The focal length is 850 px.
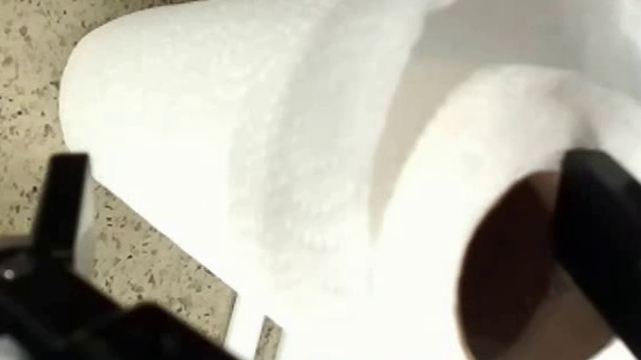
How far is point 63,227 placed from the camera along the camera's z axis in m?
0.125

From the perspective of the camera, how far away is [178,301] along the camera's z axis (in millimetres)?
439

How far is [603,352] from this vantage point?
18.1cm

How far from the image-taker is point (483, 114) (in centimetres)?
17.2

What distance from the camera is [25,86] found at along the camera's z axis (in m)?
0.384

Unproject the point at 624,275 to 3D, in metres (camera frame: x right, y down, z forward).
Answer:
(0.047, 0.015, 0.150)

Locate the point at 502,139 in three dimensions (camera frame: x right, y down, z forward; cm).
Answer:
(3.4, -0.8, 17.4)

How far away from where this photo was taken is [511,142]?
0.175 meters

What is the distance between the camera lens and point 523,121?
6.90 inches

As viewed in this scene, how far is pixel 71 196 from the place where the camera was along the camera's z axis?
0.133 meters

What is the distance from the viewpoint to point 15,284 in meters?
0.107

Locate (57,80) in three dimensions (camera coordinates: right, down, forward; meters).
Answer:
(-0.125, -0.047, 0.391)
